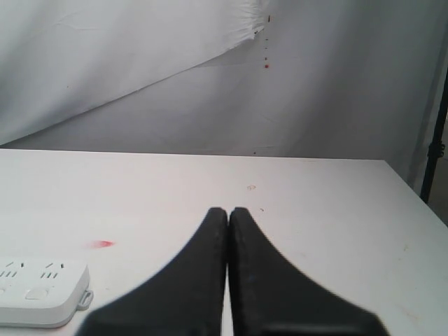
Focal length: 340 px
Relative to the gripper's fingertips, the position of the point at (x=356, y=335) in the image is lower.
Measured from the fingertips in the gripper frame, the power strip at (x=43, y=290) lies 17.5 cm to the left, 17.0 cm down and 17.1 cm forward.
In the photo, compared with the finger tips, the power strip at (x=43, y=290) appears lower.
